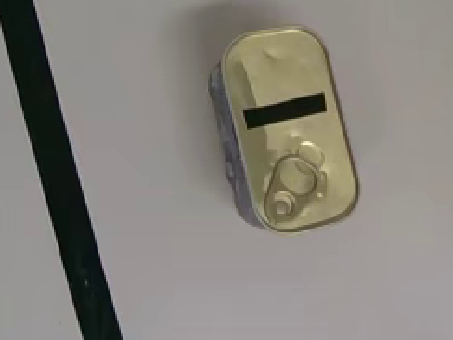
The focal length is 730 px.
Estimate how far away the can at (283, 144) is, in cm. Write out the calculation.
Actual size ≈ 9.9 cm
Edge pixels: (257, 32), (304, 229)
Size in pixels = √((304 - 257)² + (229 - 32)²) = 203 px
Distance from the camera = focal length × actual size / size in pixels = 730 × 9.9 / 203 = 35.6 cm
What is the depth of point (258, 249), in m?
0.39
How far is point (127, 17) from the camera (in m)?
0.39
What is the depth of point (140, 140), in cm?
38.3
